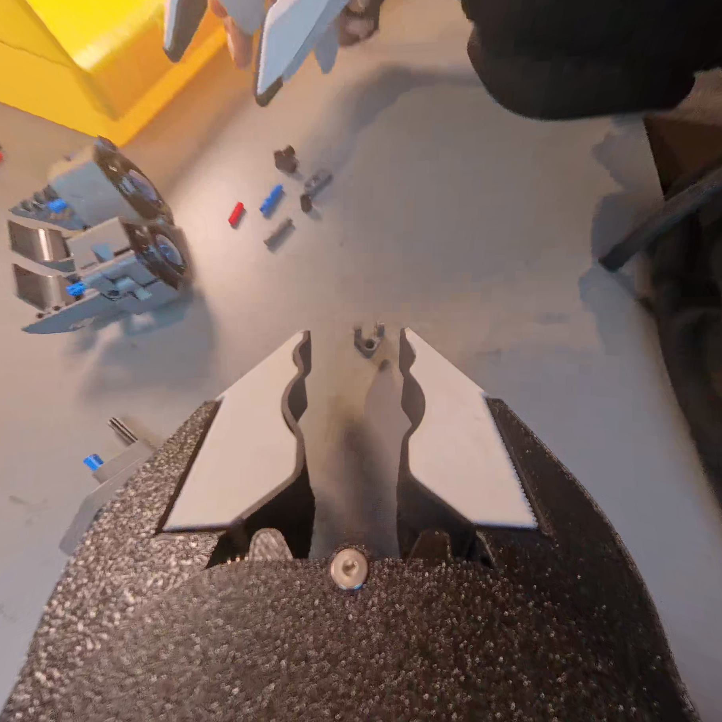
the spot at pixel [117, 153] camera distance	163mm
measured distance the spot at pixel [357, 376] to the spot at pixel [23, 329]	154mm
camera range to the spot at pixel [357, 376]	172mm
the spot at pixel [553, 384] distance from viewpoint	177mm
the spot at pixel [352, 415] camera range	164mm
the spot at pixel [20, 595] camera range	128mm
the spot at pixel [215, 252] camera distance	194mm
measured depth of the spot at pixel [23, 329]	142mm
